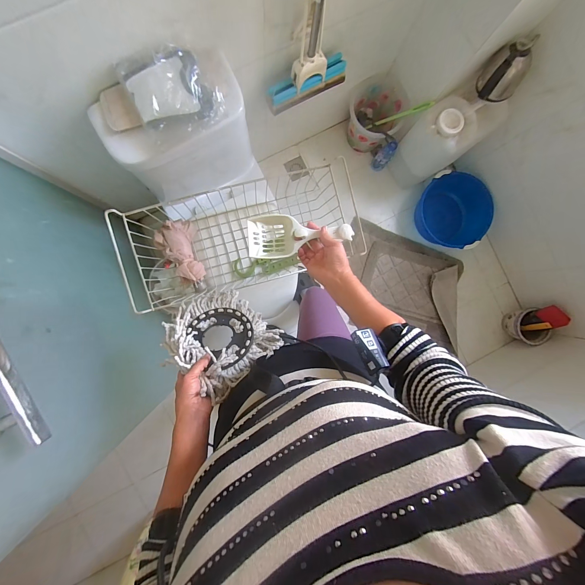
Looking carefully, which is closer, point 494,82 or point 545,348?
point 494,82

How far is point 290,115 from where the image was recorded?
1.227 m

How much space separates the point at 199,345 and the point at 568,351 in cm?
161.1

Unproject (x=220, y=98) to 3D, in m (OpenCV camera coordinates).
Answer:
(-0.171, -0.465, 0.655)

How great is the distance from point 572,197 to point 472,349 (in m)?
0.812

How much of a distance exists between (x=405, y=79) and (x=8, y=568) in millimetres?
2819

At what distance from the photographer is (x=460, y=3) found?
0.832m

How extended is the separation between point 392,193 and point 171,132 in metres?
1.109

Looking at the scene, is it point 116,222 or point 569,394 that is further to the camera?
point 569,394

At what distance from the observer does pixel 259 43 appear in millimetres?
744

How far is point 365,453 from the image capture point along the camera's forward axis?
0.225 m

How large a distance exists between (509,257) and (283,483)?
5.507 ft

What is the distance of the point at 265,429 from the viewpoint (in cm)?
29.2

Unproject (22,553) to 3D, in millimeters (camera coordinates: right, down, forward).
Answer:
(-1295, 1250, 1312)

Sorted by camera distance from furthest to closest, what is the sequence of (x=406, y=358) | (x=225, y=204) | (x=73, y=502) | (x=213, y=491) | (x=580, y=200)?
1. (x=73, y=502)
2. (x=580, y=200)
3. (x=225, y=204)
4. (x=406, y=358)
5. (x=213, y=491)

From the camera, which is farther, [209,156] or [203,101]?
[209,156]

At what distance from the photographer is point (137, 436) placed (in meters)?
1.578

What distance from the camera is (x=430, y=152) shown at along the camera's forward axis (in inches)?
44.50

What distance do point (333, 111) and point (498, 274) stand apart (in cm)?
119.6

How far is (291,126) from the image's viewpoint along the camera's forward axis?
49.89 inches

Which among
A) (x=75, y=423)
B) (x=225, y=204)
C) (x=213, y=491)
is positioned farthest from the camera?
(x=225, y=204)

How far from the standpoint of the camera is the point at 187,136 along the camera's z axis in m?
0.665

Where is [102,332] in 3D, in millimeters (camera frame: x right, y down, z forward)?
(-471, 100, 677)
